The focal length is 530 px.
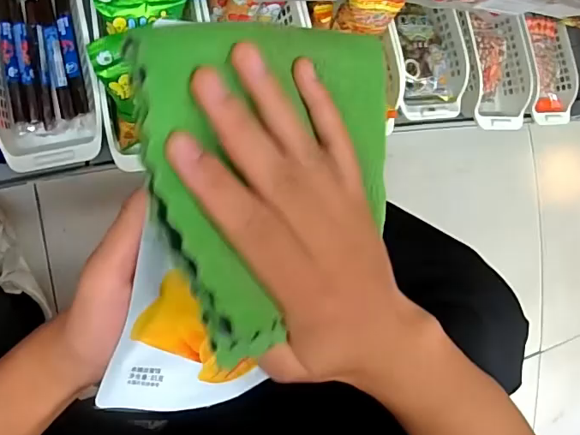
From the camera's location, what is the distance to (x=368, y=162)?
10.98 inches

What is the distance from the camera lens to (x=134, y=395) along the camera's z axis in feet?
0.86

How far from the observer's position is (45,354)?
0.798 ft

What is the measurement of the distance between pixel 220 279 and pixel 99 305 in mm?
65

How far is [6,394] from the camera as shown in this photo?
24.4 cm

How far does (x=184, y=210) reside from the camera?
20.0cm

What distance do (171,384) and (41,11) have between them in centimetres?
56.8

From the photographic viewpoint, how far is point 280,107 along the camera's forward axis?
8.81 inches

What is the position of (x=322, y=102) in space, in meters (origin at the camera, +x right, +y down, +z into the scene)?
(0.018, -0.054, 0.248)

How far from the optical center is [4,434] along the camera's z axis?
0.24 meters

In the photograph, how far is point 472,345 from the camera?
1.143 feet

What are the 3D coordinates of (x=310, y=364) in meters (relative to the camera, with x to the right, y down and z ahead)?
(0.012, 0.068, 0.242)

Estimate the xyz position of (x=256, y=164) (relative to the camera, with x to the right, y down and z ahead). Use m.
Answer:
(-0.013, -0.021, 0.211)

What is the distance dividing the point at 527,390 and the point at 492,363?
876 millimetres

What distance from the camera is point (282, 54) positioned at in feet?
0.77
